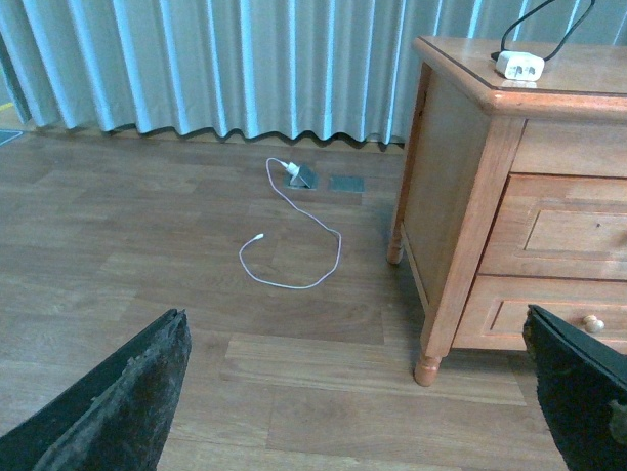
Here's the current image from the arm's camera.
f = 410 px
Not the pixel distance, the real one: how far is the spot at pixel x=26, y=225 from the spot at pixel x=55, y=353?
55.9 centimeters.
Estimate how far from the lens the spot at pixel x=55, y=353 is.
76.3 centimeters.
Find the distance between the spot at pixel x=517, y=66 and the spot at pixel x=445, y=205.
20.8 centimeters.
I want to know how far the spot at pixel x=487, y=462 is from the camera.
60.4 centimeters.
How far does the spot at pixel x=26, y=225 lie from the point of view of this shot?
114.1 centimeters.
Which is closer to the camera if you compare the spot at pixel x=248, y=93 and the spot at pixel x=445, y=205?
The spot at pixel x=445, y=205.
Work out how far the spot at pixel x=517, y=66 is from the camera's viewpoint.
44.7 centimeters.
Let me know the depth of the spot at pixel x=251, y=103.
161.8 centimeters.
